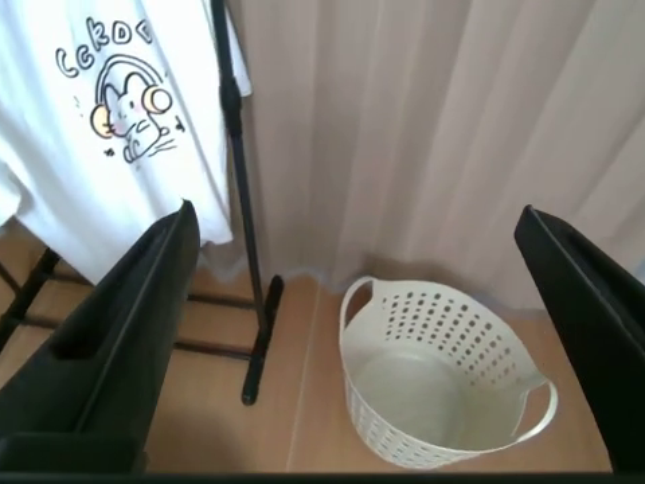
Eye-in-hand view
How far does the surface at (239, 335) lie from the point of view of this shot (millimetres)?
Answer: 1247 mm
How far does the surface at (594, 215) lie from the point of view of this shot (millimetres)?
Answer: 994 mm
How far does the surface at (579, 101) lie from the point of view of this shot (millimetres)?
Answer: 777 mm
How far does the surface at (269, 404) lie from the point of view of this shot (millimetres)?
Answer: 1135 mm
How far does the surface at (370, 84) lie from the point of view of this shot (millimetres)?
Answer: 793 mm
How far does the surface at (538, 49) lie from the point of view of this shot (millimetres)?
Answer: 698 mm
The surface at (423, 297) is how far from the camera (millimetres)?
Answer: 1118 mm
